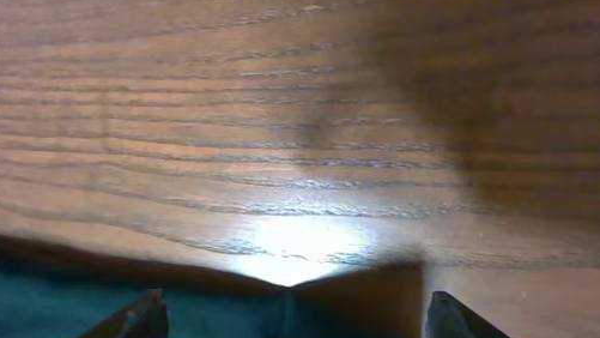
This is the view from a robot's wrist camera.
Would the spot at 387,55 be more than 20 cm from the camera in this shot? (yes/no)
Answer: no
